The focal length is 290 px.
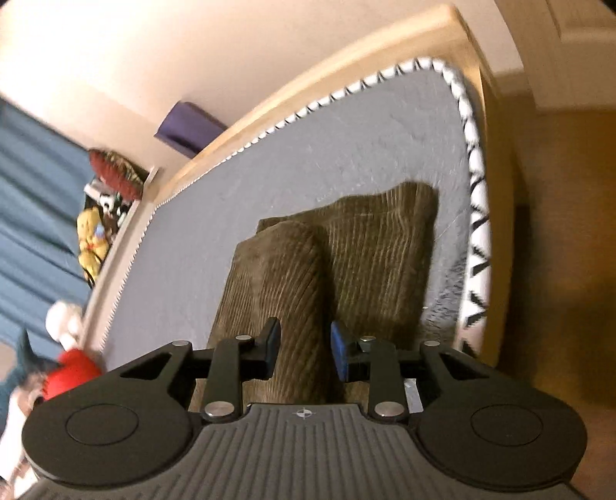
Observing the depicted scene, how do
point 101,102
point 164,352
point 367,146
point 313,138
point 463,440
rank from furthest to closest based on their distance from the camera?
point 101,102
point 313,138
point 367,146
point 164,352
point 463,440

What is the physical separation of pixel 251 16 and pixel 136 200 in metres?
1.094

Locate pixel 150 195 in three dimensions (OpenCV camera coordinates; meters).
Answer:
(-0.857, -0.355, 1.381)

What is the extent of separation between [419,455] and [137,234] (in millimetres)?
1607

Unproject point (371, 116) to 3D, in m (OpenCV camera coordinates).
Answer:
(0.080, -0.183, 0.328)

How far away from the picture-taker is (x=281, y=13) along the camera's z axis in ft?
2.107

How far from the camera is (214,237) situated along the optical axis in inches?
20.70

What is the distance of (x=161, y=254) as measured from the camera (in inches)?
32.70

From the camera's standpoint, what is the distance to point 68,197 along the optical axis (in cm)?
152.8

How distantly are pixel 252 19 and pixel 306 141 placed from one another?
675mm

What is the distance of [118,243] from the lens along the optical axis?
127.7 centimetres

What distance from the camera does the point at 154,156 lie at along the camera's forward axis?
4.417 feet

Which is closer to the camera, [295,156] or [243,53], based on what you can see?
[295,156]

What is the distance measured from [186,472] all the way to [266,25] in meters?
1.037

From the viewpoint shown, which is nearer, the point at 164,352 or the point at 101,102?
the point at 164,352

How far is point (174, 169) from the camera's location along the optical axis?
4.681 ft

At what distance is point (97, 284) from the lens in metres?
1.212

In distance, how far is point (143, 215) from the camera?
135.9cm

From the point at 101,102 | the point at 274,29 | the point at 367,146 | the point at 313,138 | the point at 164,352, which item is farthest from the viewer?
the point at 101,102

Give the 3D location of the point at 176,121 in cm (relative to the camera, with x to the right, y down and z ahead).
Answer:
(-58.1, -61.4, 107.1)

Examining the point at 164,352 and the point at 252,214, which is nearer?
the point at 164,352

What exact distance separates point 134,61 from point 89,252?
1.048 metres

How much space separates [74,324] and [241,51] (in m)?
1.513
